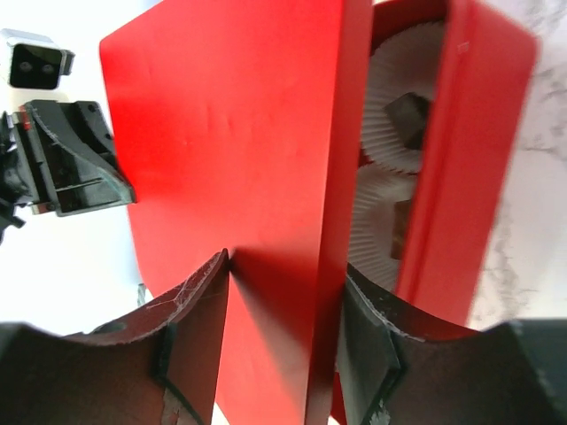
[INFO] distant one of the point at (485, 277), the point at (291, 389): the point at (485, 277)
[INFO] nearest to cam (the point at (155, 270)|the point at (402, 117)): the point at (402, 117)
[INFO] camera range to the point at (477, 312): 7 inches
